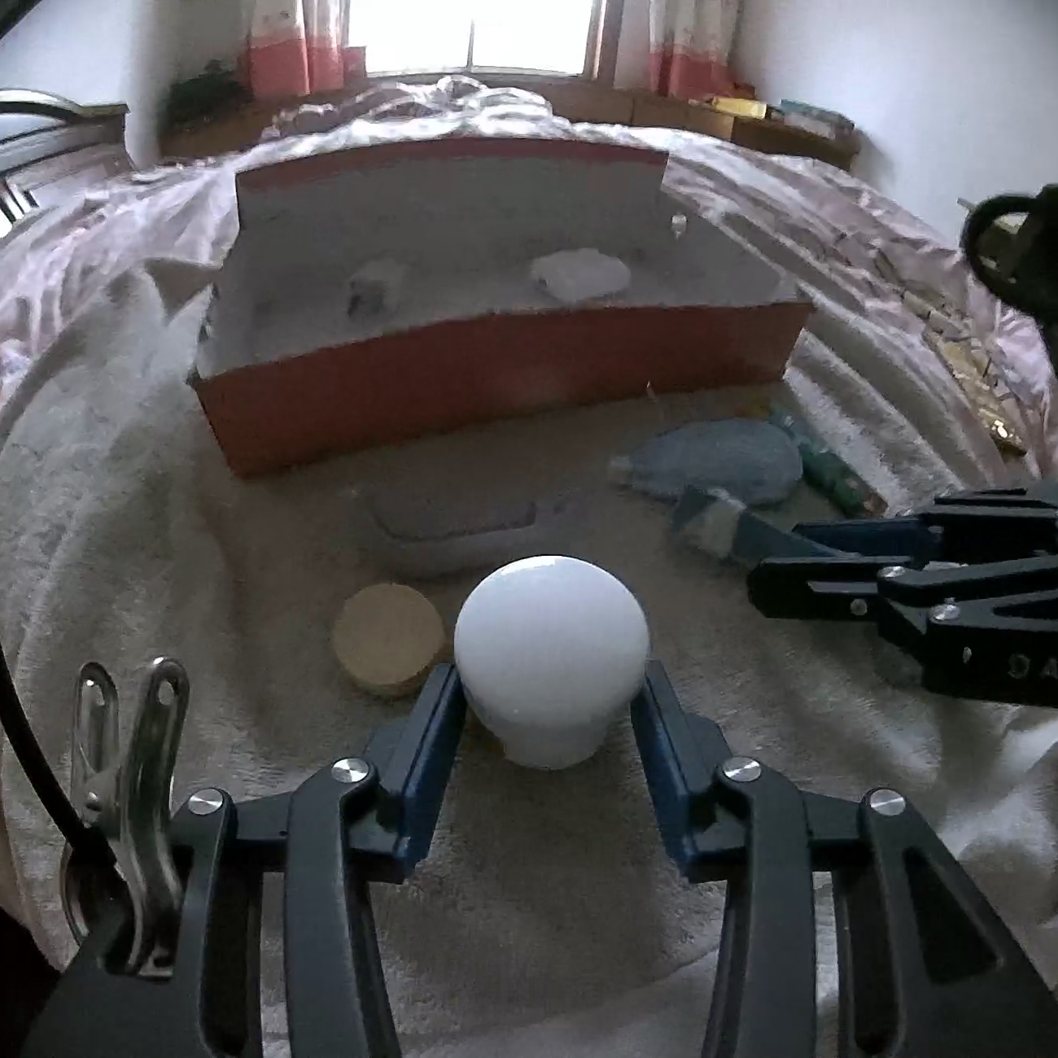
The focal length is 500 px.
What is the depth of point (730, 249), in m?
0.256
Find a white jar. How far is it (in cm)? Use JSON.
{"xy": [549, 650], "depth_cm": 9.5}
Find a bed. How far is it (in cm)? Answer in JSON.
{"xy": [836, 220], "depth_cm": 50.7}
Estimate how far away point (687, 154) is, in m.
0.523
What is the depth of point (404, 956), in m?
0.087
